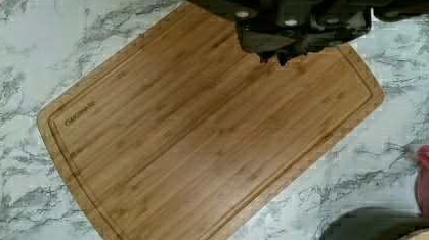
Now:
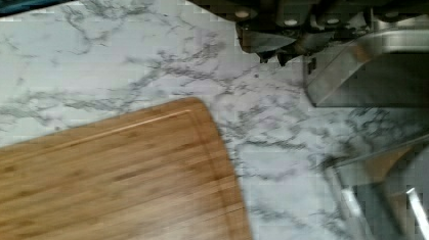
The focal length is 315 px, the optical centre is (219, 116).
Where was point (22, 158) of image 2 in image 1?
[126, 63]
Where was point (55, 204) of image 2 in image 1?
[173, 86]
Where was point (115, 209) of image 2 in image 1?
[224, 70]
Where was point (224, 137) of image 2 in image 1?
out of view
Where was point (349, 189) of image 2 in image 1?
out of view
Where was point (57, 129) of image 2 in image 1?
[141, 35]
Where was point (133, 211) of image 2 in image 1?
[240, 66]
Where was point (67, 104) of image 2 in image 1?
[138, 13]
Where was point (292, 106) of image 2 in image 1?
out of view
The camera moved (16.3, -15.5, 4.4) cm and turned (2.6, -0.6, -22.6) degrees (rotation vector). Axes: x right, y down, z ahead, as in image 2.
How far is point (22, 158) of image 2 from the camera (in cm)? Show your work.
Same point in image 1: (126, 63)
Lens distortion: small
Corrected for the turn = (126, 63) rotated by (-2.6, 0.6, 22.6) degrees = (155, 47)
Shift in x = 155 - 22 = 133 px
Pixels from centre = 155 - 219 = -64 px
Depth = (focal length * move right - pixels from centre * move ahead) / shift = (315 * 16.3 - (-64) * 4.4) / 133 = (5134.5 - (-281.6)) / 133 = 5416.1 / 133 = 40.7 cm
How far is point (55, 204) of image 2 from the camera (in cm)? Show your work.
Same point in image 1: (173, 86)
Lens distortion: small
Corrected for the turn = (173, 86) rotated by (-2.6, 0.6, 22.6) degrees = (189, 85)
Shift in x = 189 - 55 = 134 px
Pixels from centre = 189 - 219 = -30 px
Depth = (focal length * move right - pixels from centre * move ahead) / shift = (315 * 16.3 - (-30) * 4.4) / 134 = (5134.5 - (-132)) / 134 = 5266.5 / 134 = 39.3 cm
